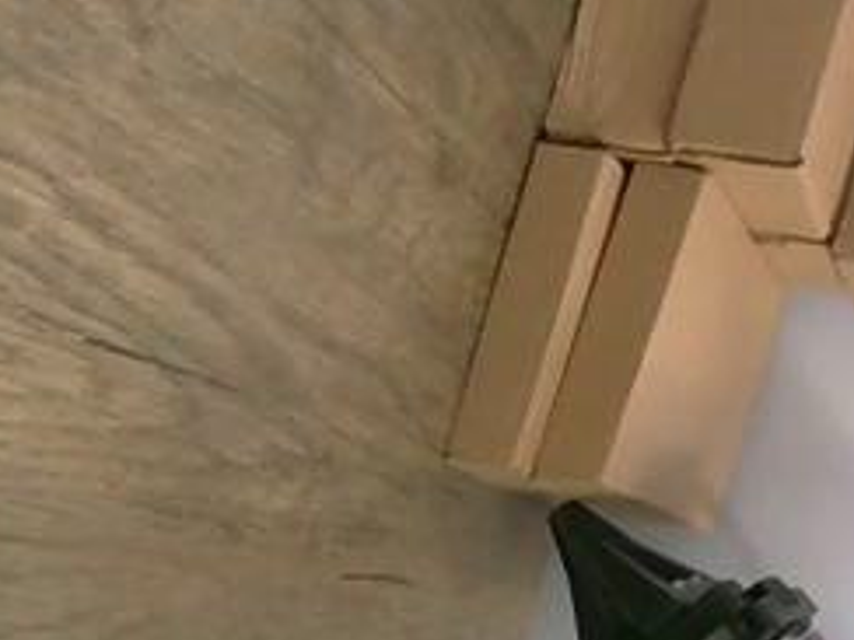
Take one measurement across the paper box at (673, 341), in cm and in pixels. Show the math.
Real size: about 13.2 cm
Endpoints: (625, 498), (721, 191)
Size in pixels = sqrt((721 - 625)^2 + (498 - 191)^2) = 322 px
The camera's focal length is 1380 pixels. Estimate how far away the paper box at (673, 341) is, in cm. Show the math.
Distance = focal length * real size / size in pixels = 1380 * 13.2 / 322 = 56.6 cm
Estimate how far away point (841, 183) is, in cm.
59.2
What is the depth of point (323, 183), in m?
0.425
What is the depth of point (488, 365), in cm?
55.8
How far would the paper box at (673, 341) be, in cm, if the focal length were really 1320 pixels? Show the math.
Distance = focal length * real size / size in pixels = 1320 * 13.2 / 322 = 54.1 cm
